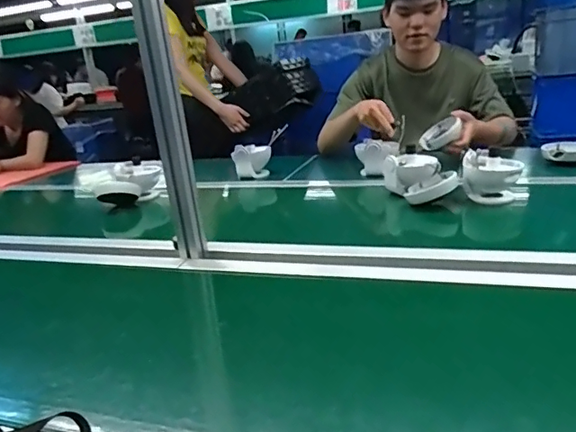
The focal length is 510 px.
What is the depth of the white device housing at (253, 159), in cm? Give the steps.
Edges: (231, 155), (271, 155)
Real size ≈ 11.5 cm
Apparent size = 271 - 231 = 40 px
Distance from the camera = focal length × real size / apparent size = 510 × 11.5 / 40 = 146.6 cm
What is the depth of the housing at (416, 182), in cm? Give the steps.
Edges: (384, 181), (460, 178)
Real size ≈ 16.5 cm
Apparent size = √((460 - 384)² + (181 - 178)²) = 76 px
Distance from the camera = focal length × real size / apparent size = 510 × 16.5 / 76 = 110.7 cm
